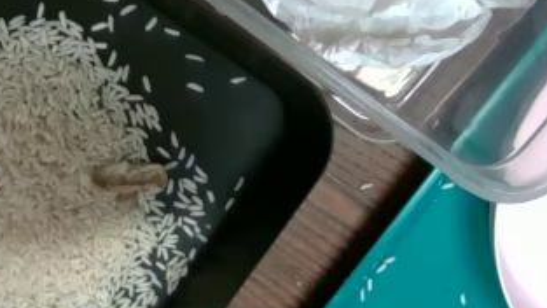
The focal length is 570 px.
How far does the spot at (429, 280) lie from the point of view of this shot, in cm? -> From the lens, the spot at (429, 280) is about 27.0 centimeters away.
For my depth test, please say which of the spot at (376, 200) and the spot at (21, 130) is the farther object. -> As for the spot at (376, 200) and the spot at (21, 130), the farther away is the spot at (376, 200).
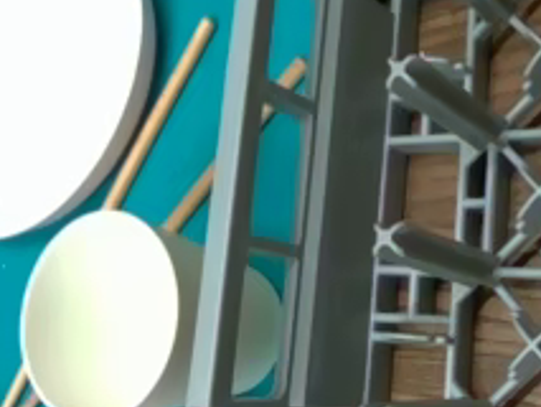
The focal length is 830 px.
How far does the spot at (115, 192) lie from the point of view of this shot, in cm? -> From the lens, the spot at (115, 192) is about 43.9 centimeters away.
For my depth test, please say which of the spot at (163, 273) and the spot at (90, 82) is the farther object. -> As for the spot at (163, 273) and the spot at (90, 82), the farther away is the spot at (90, 82).
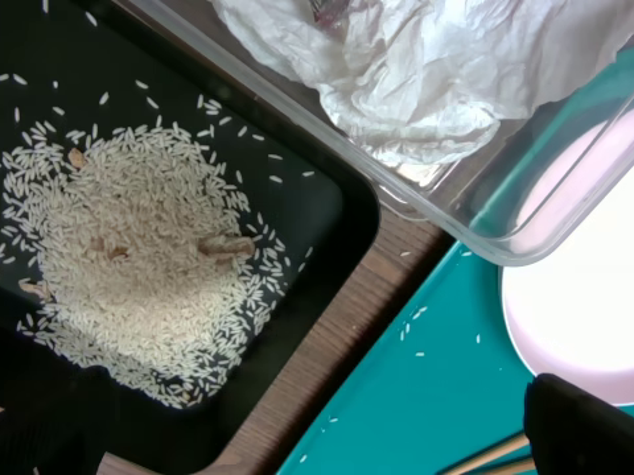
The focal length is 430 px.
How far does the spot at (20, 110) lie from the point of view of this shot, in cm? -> From the lens, the spot at (20, 110) is about 20.8 centimeters away.
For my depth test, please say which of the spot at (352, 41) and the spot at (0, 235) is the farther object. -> As for the spot at (352, 41) and the spot at (0, 235), the farther away is the spot at (0, 235).
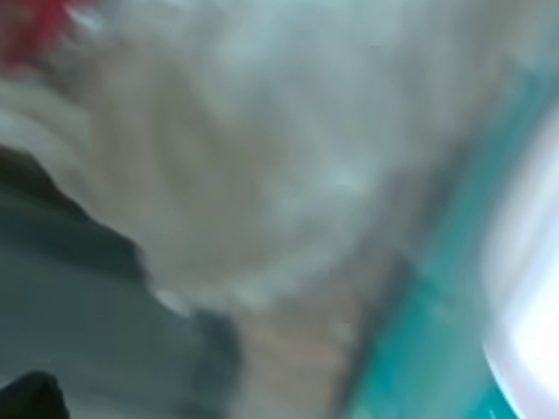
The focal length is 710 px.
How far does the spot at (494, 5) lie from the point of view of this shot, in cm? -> From the lens, the spot at (494, 5) is about 16.7 centimeters away.
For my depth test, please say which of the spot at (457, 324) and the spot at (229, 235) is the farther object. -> As for the spot at (457, 324) and the spot at (229, 235), the farther away is the spot at (457, 324).
